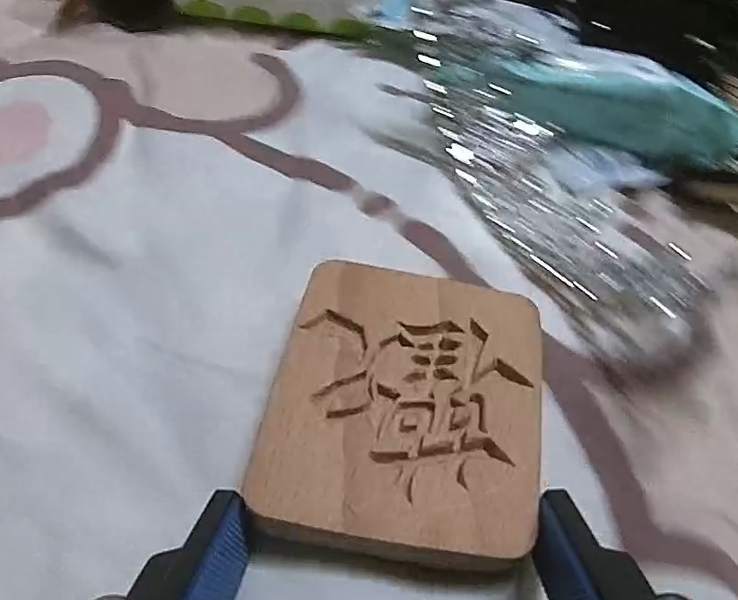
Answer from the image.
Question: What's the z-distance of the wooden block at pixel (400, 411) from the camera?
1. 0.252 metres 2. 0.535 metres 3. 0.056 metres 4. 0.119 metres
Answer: 4

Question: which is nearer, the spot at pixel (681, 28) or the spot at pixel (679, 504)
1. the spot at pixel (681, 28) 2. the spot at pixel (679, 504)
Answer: 2

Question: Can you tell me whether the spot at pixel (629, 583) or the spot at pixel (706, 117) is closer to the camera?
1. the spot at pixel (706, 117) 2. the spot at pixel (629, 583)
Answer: 2

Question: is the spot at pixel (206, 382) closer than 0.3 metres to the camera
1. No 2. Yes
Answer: 2

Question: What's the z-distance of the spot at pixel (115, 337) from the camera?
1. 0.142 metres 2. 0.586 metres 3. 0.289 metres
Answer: 1

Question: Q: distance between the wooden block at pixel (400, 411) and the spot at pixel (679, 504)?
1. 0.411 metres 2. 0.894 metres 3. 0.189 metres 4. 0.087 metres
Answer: 4

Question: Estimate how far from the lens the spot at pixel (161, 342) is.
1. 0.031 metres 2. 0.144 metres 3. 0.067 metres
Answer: 2

